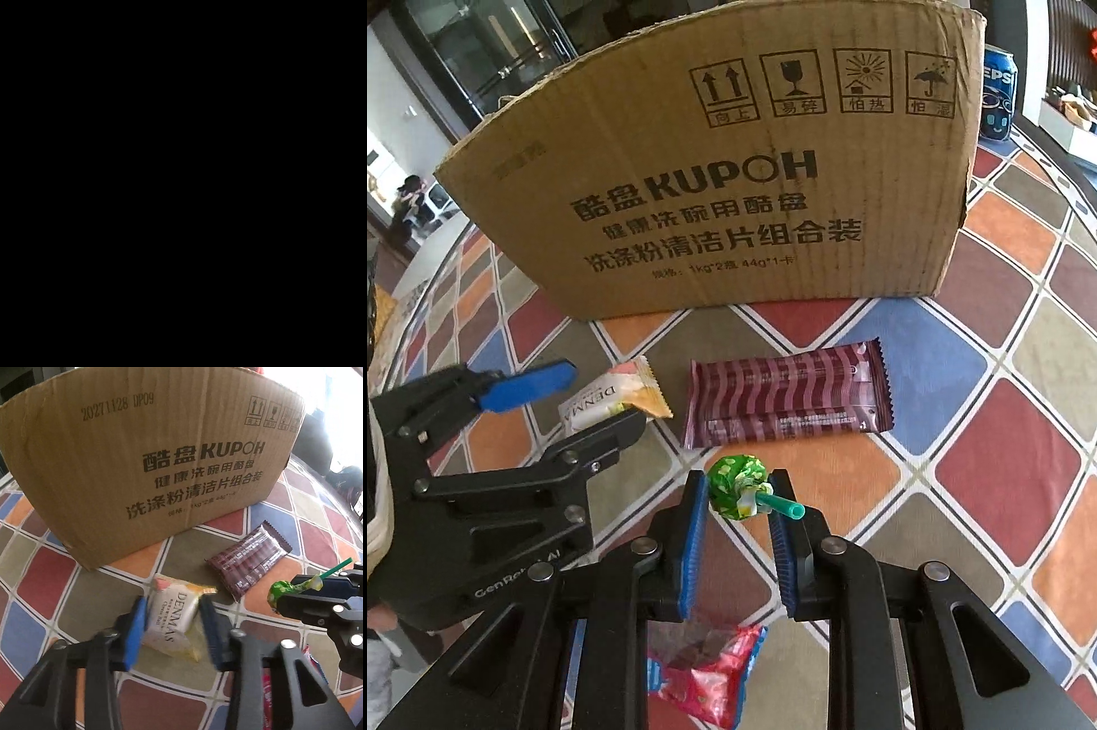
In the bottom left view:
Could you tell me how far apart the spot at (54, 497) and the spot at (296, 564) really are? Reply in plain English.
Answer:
The actual distance between the spot at (54, 497) and the spot at (296, 564) is close to 214 mm.
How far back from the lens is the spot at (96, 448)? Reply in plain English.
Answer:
From the lens, the spot at (96, 448) is about 63 mm away.
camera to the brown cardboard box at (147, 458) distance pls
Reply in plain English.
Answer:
The distance from the camera to the brown cardboard box at (147, 458) is 83 mm.
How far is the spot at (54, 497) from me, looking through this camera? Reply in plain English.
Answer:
From the viewpoint of this photo, the spot at (54, 497) is 69 mm away.
